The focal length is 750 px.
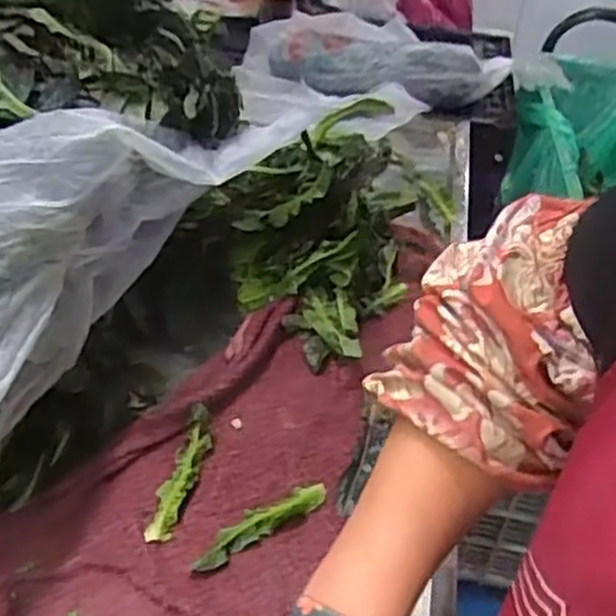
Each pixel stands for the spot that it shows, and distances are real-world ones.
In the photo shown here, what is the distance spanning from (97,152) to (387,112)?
0.61 metres

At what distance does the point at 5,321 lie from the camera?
18.47 inches

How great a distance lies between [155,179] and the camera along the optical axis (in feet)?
2.06

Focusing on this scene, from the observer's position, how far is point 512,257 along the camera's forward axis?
0.38 m

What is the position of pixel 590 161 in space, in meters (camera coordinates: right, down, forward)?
(0.459, -0.239, 1.251)

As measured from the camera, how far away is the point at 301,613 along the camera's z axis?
368 mm

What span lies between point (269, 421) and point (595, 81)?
91.2 centimetres

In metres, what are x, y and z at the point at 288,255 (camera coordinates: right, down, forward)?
(-0.019, -0.050, 0.727)

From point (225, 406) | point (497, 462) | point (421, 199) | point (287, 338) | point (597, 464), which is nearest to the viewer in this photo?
point (597, 464)

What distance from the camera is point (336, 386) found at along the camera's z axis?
0.68m

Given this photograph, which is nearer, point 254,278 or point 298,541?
point 298,541

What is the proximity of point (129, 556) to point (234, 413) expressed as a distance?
0.16m

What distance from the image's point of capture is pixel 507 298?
14.99 inches

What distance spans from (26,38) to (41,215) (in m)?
0.17

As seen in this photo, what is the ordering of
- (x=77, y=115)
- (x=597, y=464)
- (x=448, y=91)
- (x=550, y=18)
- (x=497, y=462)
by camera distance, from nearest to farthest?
(x=597, y=464) → (x=497, y=462) → (x=77, y=115) → (x=448, y=91) → (x=550, y=18)

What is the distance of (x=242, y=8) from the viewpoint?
119.3 centimetres

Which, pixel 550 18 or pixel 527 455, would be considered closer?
pixel 527 455

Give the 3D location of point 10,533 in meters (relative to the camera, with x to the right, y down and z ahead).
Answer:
(-0.210, 0.159, 0.522)

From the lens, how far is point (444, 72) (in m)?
1.10

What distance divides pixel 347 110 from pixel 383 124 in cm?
5.5

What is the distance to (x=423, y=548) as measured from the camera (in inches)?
14.96

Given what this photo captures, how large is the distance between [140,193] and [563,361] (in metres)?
0.38

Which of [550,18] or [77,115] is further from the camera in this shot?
[550,18]
